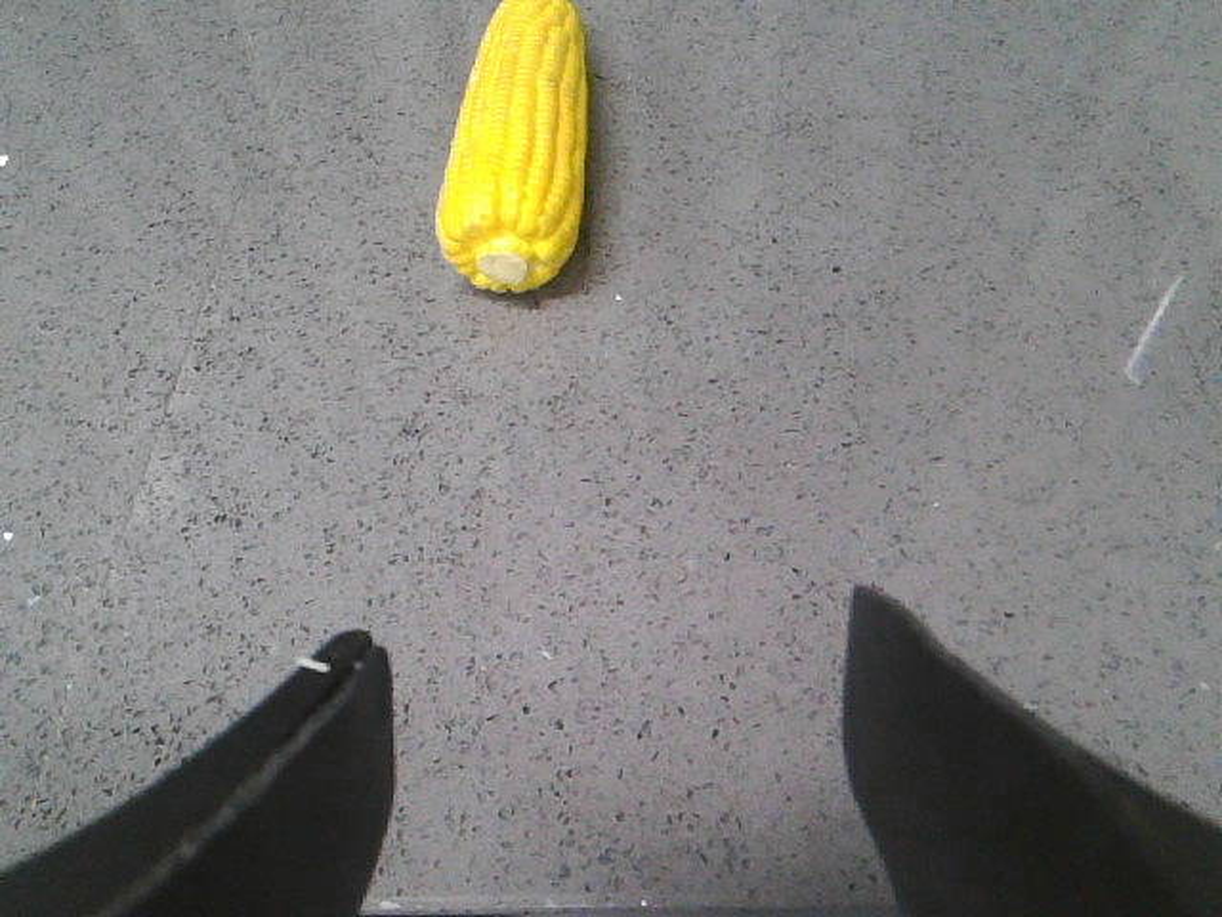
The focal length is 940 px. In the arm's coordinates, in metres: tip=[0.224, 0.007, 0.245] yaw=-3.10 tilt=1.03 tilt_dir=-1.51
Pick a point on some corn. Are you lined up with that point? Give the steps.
Corn: at (512, 144)
Going straight down, the gripper lands: below the picture
Offset right in the picture ≈ -0.039 m
Offset up in the picture ≈ 0.242 m
Picture right, in the arm's axes = (cos(yaw), sin(yaw)) = (cos(-3.10), sin(-3.10)) = (-0.999, -0.042)
Picture up, in the arm's axes = (-sin(yaw), cos(yaw)) = (0.042, -0.999)
Move = offset right · picture right + offset up · picture up = -0.039 · (-0.999, -0.042) + 0.242 · (0.042, -0.999) = (0.049, -0.240) m
Goal = tip + move = (0.224, 0.007) + (0.049, -0.240) = (0.273, -0.233) m
Distance to move = √(0.049² + (-0.240)²) = 0.245 m
Lined up (within 0.02 m)? 0.245 ≥ 0.02, so no
